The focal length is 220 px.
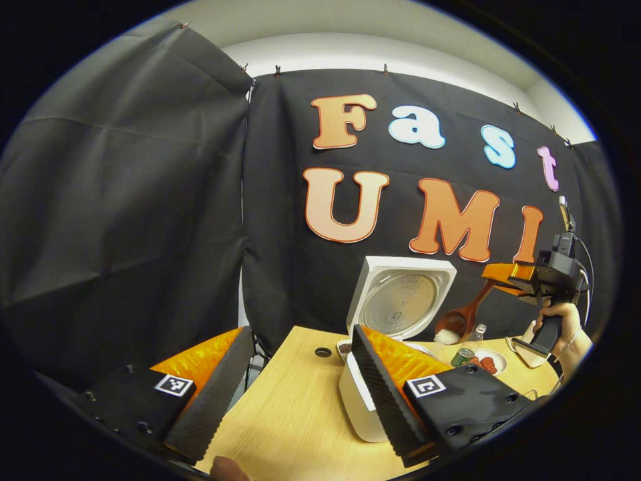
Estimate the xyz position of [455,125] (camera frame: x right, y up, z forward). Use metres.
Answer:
(0.597, 0.555, 0.655)

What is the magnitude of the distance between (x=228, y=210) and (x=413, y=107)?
3.135ft

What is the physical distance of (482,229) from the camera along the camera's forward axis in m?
0.673

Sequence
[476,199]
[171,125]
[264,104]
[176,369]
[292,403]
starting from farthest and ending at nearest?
[264,104], [476,199], [171,125], [292,403], [176,369]

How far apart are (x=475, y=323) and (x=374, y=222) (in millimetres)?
561

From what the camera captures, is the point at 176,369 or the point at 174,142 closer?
the point at 176,369

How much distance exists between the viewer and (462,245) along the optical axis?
2.303ft

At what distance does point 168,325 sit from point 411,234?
93.3 cm

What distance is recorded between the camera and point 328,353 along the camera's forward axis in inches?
25.14

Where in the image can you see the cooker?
(360, 405)

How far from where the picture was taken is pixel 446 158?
0.689 m

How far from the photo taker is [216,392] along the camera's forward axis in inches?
2.60

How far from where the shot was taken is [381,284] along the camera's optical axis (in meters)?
0.405

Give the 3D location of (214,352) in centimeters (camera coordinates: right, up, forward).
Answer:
(-6.0, -7.5, 9.8)

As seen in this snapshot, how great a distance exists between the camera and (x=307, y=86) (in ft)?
2.581

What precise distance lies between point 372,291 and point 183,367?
37.7 cm

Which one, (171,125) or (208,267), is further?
(208,267)

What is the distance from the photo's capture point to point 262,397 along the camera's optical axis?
0.382 meters
